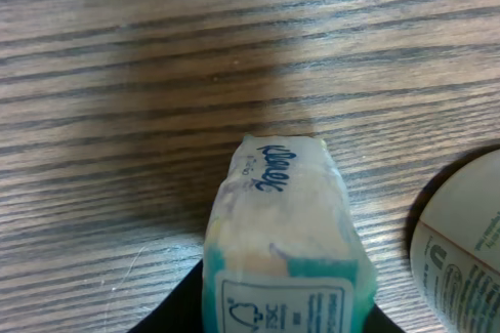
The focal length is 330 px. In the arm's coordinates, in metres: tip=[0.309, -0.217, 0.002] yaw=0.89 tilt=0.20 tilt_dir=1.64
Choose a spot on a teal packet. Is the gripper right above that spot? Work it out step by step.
Teal packet: at (291, 276)
Going straight down, the gripper lands at: (262, 245)
Gap right in the image ≈ 0.000 m
Gap up in the image ≈ 0.024 m (measured in the arm's xy plane; from this camera angle, the point appears below the landing spot)
Image right, in the arm's axes = (cos(yaw), sin(yaw)) = (cos(0.89), sin(0.89)) = (0.629, 0.777)
Image up, in the arm's axes = (-sin(yaw), cos(yaw)) = (-0.777, 0.629)
Move = gap right × image right + gap up × image up = 0.000 × (0.629, 0.777) + 0.024 × (-0.777, 0.629) = (-0.019, 0.015) m
New position = tip + move = (0.309, -0.217) + (-0.019, 0.015) = (0.290, -0.202) m
Distance to move = √((-0.019)² + 0.015²) = 0.024 m
Lined up (within 0.02 m)? 0.024 ≥ 0.02, so no
